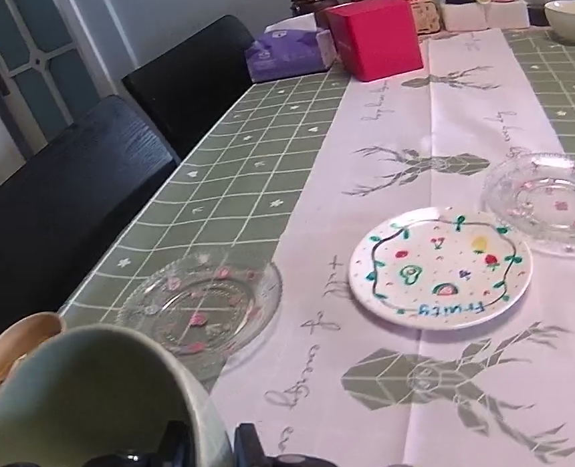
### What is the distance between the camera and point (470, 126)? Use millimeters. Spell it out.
five hundred eighty-three millimetres

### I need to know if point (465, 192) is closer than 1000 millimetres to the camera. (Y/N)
Y

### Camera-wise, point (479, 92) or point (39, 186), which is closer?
point (39, 186)

